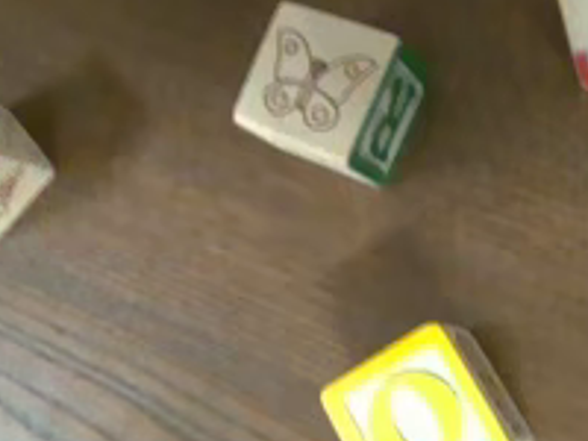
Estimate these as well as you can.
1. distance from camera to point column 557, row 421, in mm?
213 mm
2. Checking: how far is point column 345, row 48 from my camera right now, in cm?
21.1 cm
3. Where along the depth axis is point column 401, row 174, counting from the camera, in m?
0.235 m
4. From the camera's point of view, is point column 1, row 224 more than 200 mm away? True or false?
True
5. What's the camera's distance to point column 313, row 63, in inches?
8.4 in
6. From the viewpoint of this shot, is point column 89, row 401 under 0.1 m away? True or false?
False
